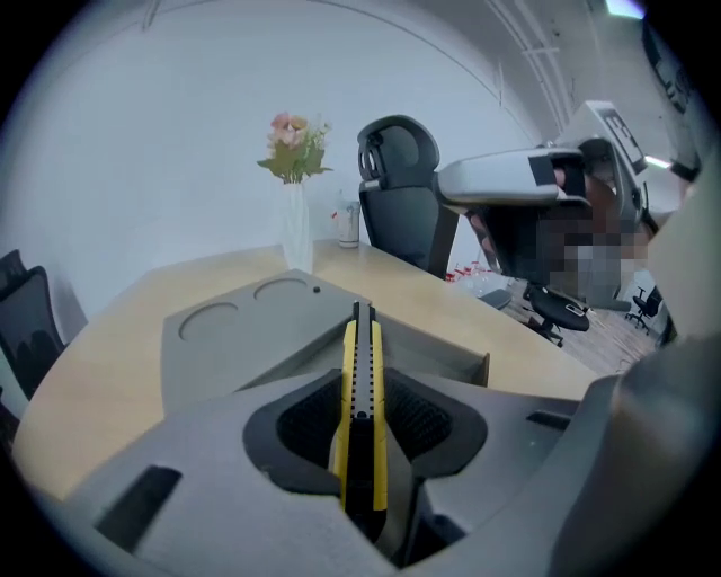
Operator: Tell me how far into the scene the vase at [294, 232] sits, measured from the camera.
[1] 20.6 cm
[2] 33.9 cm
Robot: 2
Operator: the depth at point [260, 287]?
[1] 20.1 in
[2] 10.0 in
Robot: 2
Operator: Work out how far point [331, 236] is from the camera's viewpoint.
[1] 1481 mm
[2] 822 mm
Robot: 2
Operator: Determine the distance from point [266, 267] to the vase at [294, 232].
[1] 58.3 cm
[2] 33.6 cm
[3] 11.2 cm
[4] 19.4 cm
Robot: 4
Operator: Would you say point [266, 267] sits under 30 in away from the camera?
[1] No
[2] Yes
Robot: 2
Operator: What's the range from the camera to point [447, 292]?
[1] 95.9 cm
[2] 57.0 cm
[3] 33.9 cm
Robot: 3
